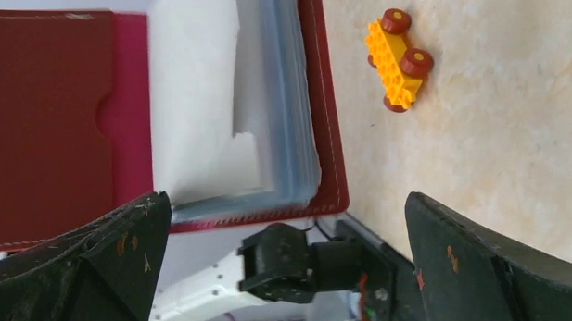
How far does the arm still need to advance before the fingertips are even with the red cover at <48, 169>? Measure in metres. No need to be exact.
0.02
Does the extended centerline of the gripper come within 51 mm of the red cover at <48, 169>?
no
